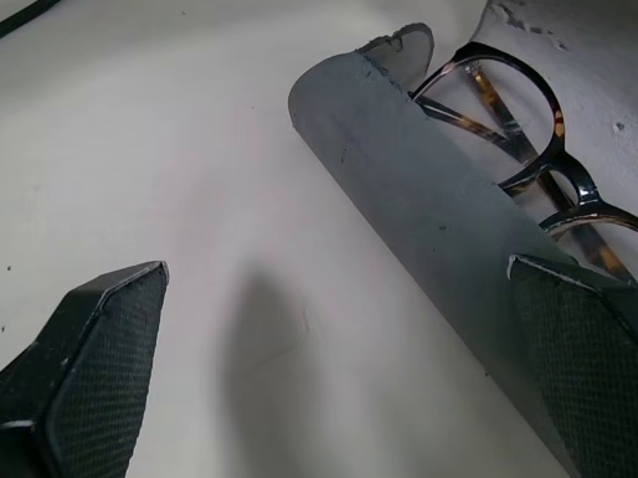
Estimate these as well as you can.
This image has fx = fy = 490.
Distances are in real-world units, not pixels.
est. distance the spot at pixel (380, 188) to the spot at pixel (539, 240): 4.4 cm
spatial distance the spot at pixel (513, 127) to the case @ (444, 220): 4.5 cm
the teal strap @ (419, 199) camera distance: Teal strap not visible
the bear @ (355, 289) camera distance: Not found
